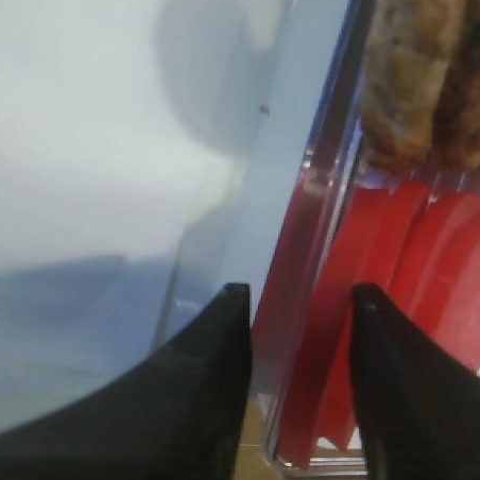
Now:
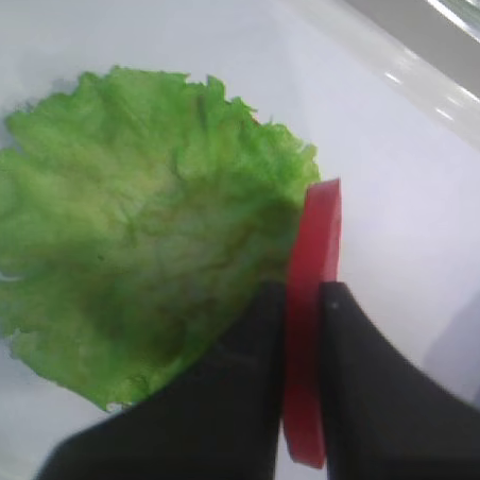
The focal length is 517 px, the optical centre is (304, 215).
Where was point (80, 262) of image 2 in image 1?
out of view
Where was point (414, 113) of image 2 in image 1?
out of view
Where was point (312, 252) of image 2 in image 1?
moved
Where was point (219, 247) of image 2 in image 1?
out of view
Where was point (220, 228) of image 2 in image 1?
out of view
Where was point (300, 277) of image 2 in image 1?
moved
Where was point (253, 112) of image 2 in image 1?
out of view
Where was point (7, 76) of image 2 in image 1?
out of view
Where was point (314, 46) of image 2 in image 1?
out of view
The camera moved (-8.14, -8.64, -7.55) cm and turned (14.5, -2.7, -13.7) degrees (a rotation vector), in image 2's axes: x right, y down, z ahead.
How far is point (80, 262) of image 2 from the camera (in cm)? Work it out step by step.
Same point in image 1: out of view, so can't triangulate
Estimated depth ≈ 17.4 cm
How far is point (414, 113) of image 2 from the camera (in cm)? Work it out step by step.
Same point in image 1: out of view, so can't triangulate
Estimated depth ≈ 22.7 cm
